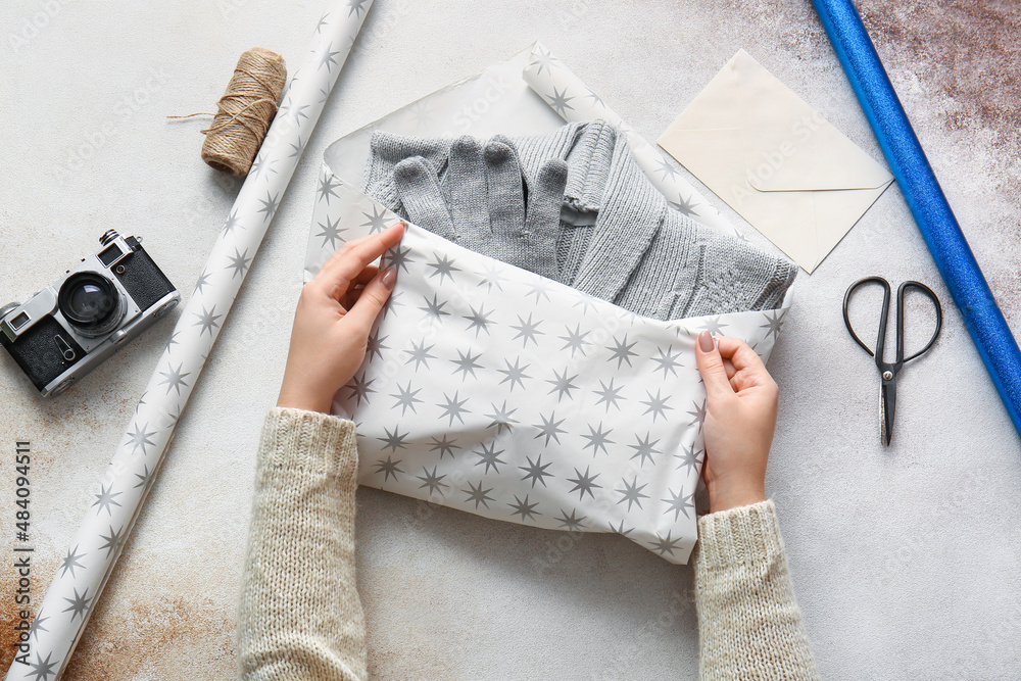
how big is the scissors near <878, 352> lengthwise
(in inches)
About 5.2 inches.
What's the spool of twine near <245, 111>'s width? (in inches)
About 1.9 inches.
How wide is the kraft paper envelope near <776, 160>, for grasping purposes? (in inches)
About 4.3 inches.
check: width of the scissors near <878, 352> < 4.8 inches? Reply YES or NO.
YES.
